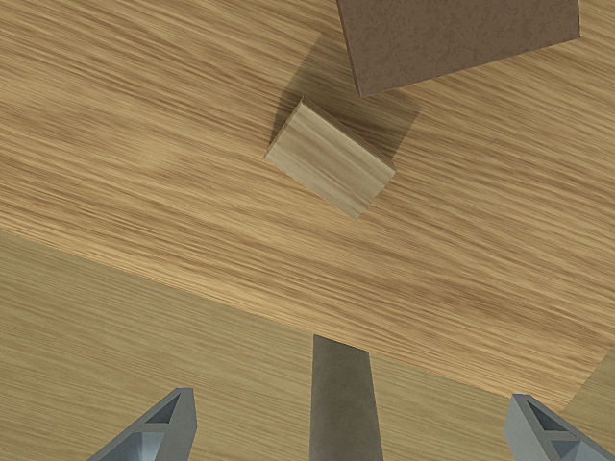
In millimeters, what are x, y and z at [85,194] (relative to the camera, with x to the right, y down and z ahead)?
(-172, -28, 358)

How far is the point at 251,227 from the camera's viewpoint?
36.4 cm

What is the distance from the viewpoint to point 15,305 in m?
1.247

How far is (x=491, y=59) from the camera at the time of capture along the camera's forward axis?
0.267 meters

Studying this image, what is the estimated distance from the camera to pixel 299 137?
304mm

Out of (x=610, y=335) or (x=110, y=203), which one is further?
(x=610, y=335)

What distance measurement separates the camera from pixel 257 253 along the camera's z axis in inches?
14.66

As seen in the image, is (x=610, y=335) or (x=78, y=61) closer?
(x=78, y=61)

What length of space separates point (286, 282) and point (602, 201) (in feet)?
0.817

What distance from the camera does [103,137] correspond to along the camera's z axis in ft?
1.116

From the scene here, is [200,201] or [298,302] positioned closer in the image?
[200,201]

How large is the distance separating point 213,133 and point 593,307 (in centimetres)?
33.5

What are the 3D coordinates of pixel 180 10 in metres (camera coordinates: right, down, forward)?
(-0.084, -0.146, 0.305)

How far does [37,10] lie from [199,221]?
17.8cm

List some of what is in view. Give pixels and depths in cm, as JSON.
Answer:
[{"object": "block", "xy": [330, 159], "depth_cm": 30.9}]

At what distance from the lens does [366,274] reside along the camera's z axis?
376 mm

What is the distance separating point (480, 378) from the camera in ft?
1.355

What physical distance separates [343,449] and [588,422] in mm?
1164
